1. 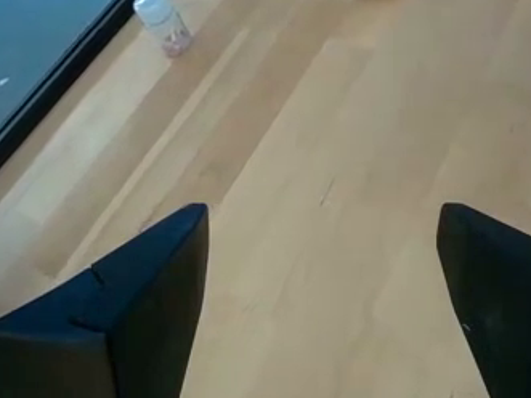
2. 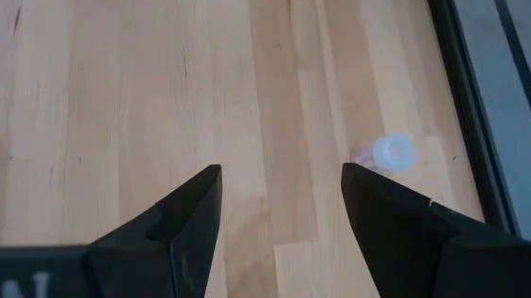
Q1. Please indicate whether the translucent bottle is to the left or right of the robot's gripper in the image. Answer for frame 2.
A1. right

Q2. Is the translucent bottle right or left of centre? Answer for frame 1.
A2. left

